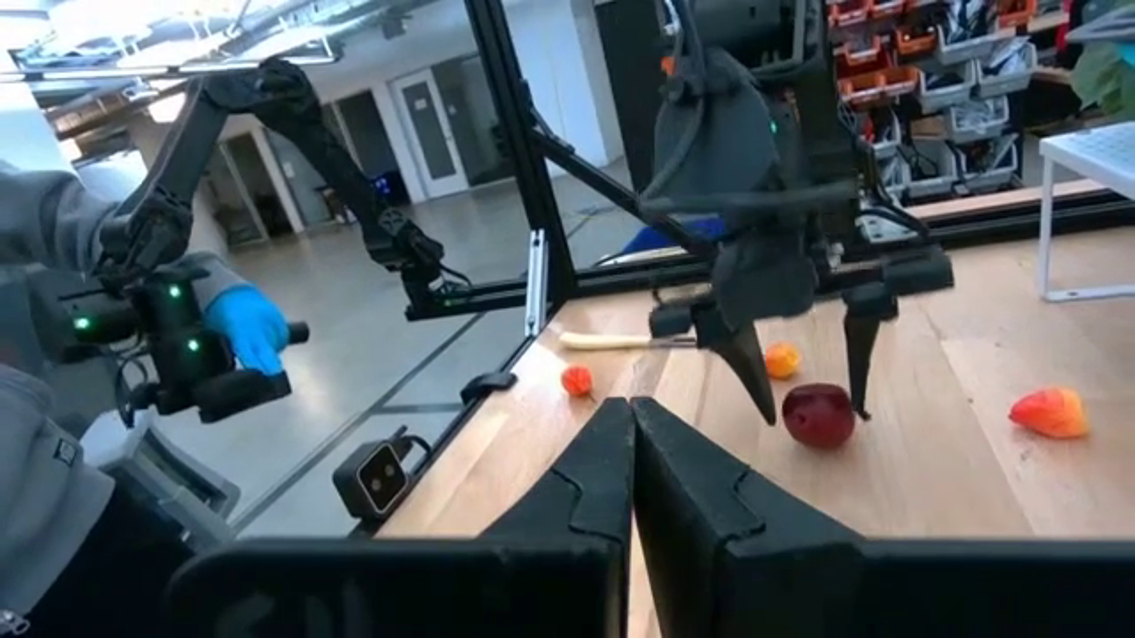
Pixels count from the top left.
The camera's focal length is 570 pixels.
Not the length, the width: how wide is the dark red fruit near (818, 413) in cm? Answer: 4.5 cm
Which is the far one, the dark red fruit near (818, 413) or the small rounded orange-and-yellow toy fruit near (782, 357)? Answer: the small rounded orange-and-yellow toy fruit
